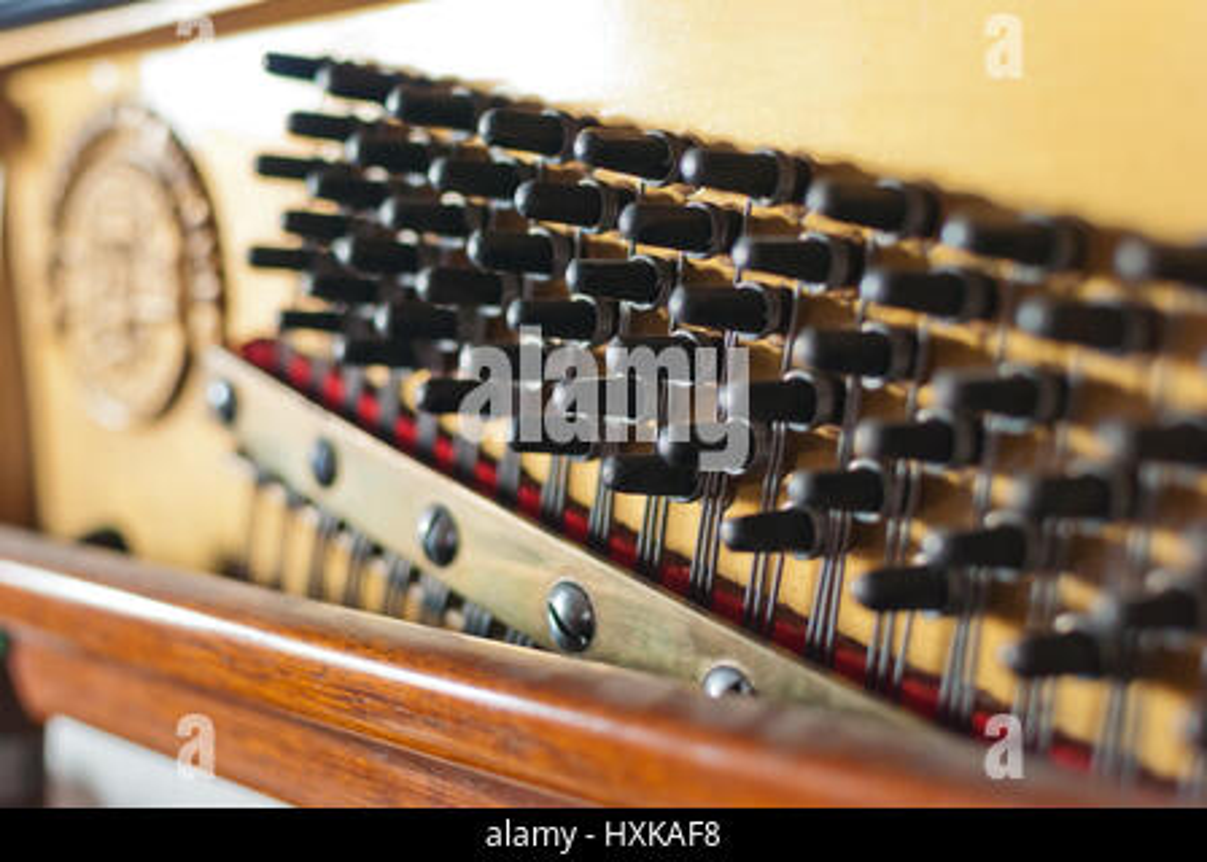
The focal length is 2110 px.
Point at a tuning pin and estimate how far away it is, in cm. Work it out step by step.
Location: (1092, 324)
Edges: (1014, 316), (1159, 329)
Apparent span = √((1159 − 1014)² + (329 − 316)²) = 146 px
Physical span ≈ 2.9 cm
Depth = focal length × physical span / apparent span = 2110 × 2.9 / 146 = 41.9 cm
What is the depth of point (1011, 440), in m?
0.450
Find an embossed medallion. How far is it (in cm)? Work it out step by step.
Location: (133, 268)
Edges: (130, 106), (136, 424)
Apparent span = √((136 − 130)² + (424 − 106)²) = 318 px
Physical span ≈ 10.2 cm
Depth = focal length × physical span / apparent span = 2110 × 10.2 / 318 = 67.7 cm
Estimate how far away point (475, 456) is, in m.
0.560
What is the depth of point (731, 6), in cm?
50.6
